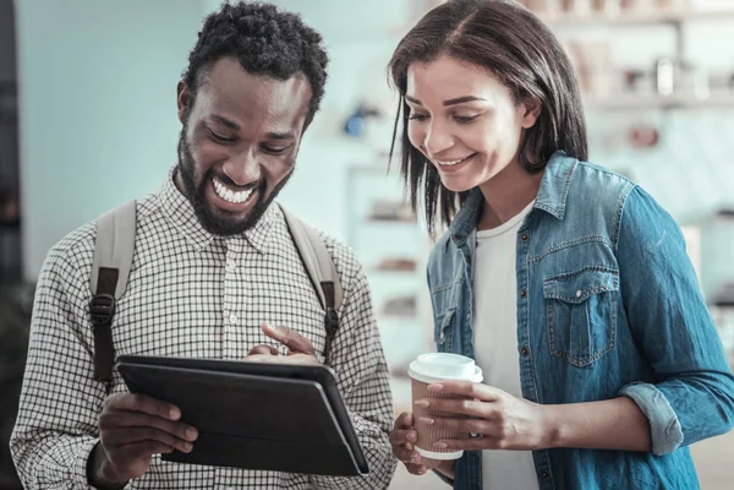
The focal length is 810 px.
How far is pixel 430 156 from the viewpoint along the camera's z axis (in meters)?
1.50

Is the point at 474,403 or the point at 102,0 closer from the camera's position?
the point at 474,403

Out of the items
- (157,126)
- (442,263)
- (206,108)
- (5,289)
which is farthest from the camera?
(157,126)

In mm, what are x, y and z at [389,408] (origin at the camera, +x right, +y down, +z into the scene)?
(46, 334, 1666)

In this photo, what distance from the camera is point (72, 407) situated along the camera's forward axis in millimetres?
1471

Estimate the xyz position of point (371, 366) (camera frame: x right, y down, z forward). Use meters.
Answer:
(0.01, 0.25, 1.66)

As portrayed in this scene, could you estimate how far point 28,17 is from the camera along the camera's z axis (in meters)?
4.38

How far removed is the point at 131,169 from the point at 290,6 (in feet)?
5.72

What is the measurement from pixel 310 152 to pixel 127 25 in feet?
5.19

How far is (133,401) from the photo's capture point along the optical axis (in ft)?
4.18

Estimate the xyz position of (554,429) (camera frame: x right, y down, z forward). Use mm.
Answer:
(303, 297, 1314)

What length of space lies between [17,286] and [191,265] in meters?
2.83

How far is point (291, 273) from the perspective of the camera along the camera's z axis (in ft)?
5.38

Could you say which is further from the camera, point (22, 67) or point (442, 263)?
point (22, 67)

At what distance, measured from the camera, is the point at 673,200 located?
5.38 meters

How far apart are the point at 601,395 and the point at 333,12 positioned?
4819 mm

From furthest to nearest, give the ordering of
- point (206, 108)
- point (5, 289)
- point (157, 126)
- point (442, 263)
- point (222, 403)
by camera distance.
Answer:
point (157, 126) → point (5, 289) → point (442, 263) → point (206, 108) → point (222, 403)

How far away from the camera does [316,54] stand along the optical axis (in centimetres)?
161

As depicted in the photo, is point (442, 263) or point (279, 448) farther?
point (442, 263)

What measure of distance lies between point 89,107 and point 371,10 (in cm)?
217

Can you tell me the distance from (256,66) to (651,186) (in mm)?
4486

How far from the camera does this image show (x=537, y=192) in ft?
5.07

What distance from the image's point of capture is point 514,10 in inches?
59.8
